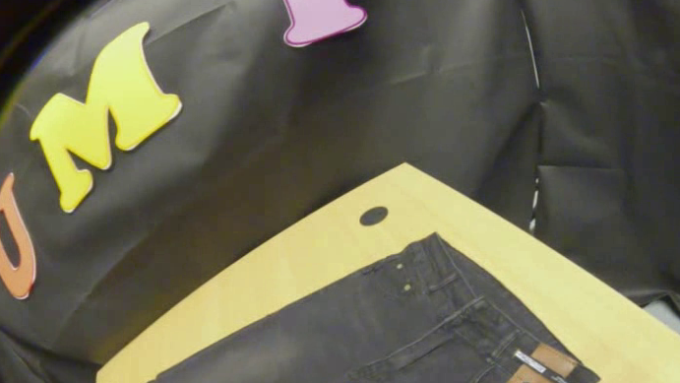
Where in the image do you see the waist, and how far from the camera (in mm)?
(497,324), 247 mm

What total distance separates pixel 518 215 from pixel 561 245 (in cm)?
21.7

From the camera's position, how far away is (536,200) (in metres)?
0.85

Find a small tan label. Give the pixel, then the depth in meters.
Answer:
(541,368), 0.181 meters

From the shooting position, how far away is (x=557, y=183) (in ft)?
2.53

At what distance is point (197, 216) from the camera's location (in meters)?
0.64

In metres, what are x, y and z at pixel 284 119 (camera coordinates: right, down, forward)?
(-0.118, -0.166, 0.626)

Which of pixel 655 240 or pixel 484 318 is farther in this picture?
pixel 655 240

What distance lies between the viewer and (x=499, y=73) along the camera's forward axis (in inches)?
26.24

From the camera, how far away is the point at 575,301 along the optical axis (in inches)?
8.93

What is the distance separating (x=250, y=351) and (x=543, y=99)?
2.937ft

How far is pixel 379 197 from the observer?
2.009 feet

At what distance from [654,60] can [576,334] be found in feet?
2.42

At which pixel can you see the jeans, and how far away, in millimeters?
(359,353), 296 millimeters

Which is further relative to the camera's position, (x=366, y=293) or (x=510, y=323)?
(x=366, y=293)

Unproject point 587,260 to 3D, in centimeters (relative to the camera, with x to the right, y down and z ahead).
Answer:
(82.5, 23.1, 80.4)

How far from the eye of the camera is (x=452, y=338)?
25.8 cm

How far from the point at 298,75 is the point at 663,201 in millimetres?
973

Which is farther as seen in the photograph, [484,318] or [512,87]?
[512,87]

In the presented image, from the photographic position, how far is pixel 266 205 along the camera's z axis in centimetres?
67.7
